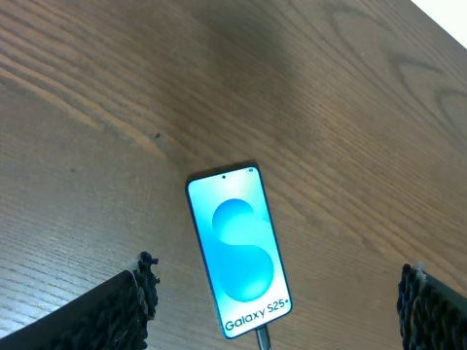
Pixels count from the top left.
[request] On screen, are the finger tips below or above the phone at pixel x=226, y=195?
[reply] Below.
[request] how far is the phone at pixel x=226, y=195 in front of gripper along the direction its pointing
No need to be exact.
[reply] About 8 inches.
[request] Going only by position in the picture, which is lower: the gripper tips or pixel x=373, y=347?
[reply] Pixel x=373, y=347.
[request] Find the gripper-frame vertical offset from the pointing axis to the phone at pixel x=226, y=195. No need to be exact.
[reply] Down 3 inches.
